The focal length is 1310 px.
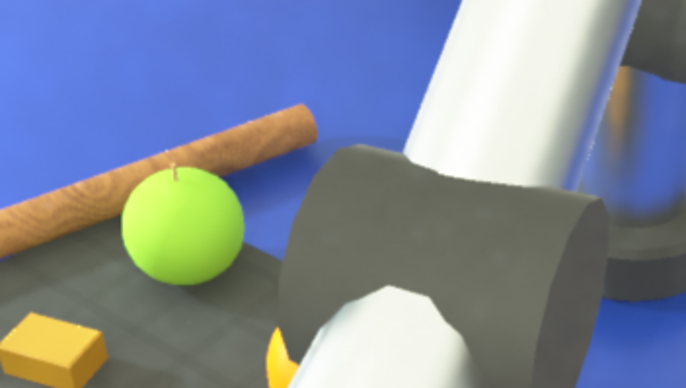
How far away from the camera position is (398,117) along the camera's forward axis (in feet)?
2.756

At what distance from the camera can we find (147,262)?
2.244 feet

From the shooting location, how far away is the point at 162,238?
674 millimetres

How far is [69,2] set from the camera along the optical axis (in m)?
0.997

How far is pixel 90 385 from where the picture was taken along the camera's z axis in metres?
0.650

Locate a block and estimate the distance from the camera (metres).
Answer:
(53,353), 0.642 metres

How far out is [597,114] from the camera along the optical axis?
17.69 inches

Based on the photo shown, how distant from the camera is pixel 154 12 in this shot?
977mm

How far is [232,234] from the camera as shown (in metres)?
0.688

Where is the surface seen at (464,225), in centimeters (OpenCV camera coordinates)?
(3.8, 1.0, 40.3)

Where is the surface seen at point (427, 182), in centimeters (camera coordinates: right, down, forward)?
(2.7, -0.4, 42.0)

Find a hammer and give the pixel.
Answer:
(22,227)
